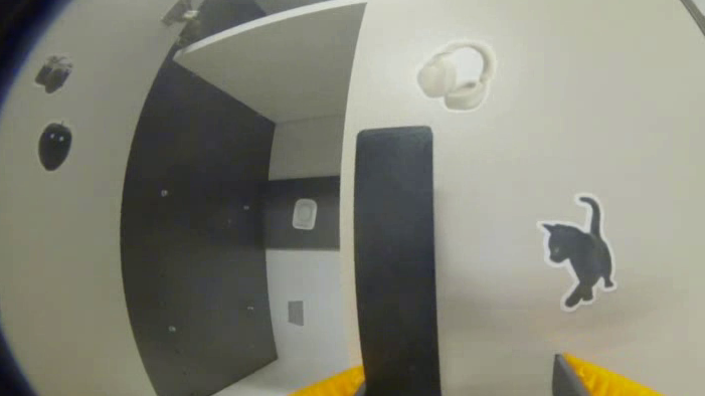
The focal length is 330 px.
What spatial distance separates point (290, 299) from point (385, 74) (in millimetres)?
415

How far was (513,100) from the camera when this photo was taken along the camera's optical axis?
0.136 metres

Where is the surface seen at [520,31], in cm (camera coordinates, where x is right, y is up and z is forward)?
(8.3, 11.1, 14.1)

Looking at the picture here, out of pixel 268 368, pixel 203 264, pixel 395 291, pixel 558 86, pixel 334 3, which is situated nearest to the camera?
pixel 395 291

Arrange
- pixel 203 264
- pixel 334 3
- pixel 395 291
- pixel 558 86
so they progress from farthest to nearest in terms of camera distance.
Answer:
pixel 203 264 > pixel 334 3 > pixel 558 86 > pixel 395 291

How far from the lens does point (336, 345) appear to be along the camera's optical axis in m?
0.437

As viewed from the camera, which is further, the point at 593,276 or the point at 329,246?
the point at 329,246

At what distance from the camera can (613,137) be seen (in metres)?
0.116

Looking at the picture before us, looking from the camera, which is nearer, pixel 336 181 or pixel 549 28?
pixel 549 28

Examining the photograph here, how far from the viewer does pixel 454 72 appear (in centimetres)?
14.8

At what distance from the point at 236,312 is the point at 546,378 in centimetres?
40.3

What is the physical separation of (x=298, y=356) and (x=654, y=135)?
53.7 cm

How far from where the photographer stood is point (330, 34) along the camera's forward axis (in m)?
0.294

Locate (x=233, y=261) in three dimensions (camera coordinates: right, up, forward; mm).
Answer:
(-173, -93, 425)

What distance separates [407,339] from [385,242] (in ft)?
0.133

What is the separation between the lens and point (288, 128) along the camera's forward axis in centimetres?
53.3

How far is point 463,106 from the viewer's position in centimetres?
14.4

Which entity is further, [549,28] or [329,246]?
[329,246]

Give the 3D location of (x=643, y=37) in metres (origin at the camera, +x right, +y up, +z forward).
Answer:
(0.162, 0.126, 0.114)

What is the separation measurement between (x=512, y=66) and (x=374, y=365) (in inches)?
6.69

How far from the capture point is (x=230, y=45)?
30.3 cm

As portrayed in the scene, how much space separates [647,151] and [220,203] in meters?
0.445

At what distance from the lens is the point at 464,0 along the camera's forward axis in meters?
0.156
